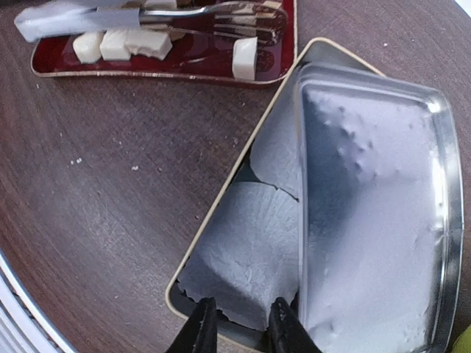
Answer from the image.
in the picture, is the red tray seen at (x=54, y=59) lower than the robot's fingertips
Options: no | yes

no

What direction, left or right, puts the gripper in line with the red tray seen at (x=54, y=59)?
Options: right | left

left

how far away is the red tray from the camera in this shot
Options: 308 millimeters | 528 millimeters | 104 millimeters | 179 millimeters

179 millimeters

